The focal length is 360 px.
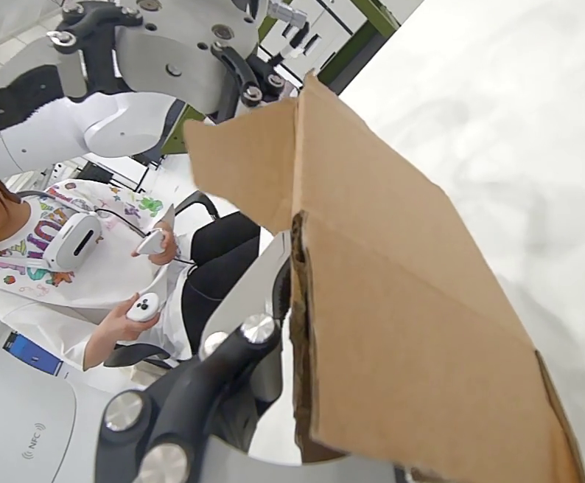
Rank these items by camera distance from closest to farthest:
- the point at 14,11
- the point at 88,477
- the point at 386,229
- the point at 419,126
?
the point at 386,229
the point at 419,126
the point at 88,477
the point at 14,11

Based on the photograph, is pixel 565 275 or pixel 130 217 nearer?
pixel 565 275

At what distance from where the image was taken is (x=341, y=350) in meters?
0.062

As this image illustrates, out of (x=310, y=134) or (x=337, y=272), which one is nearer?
(x=337, y=272)

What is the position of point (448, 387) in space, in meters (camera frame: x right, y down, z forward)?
(0.033, 0.031, 0.073)

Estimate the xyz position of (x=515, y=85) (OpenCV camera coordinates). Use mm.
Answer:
(202, -142, 292)

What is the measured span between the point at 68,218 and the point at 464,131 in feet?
2.855

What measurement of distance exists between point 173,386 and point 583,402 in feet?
0.698

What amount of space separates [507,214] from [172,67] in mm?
250

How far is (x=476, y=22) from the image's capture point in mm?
367

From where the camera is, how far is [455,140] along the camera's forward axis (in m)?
0.330

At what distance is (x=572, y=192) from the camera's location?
219 mm

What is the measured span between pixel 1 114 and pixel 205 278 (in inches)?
28.38

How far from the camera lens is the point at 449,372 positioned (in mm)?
75

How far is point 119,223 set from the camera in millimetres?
906

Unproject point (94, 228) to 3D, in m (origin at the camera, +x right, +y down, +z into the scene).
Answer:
(-0.467, -0.032, 0.850)

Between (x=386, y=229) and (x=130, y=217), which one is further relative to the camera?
(x=130, y=217)

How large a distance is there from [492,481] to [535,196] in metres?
0.240

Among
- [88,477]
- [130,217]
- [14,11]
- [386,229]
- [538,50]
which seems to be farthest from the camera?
[14,11]

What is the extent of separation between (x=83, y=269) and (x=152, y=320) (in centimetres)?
20.4

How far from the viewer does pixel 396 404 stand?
0.207 feet

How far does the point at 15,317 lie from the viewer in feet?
2.562

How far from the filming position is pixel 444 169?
329 millimetres
